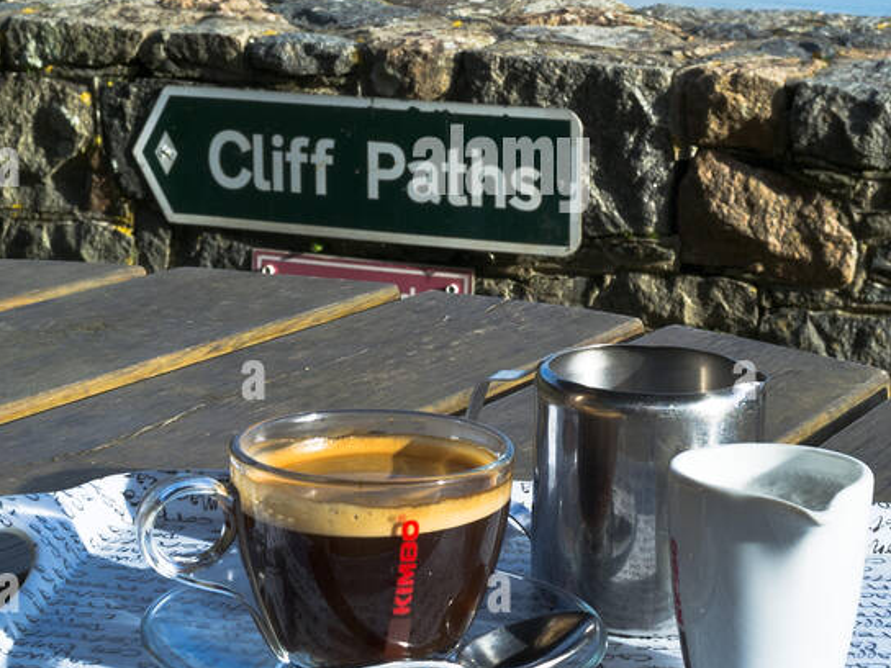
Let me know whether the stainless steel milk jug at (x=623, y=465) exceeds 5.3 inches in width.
no
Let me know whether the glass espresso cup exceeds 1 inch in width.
yes
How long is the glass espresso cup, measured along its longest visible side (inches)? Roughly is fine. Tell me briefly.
The maximum extent of the glass espresso cup is roughly 4 inches.
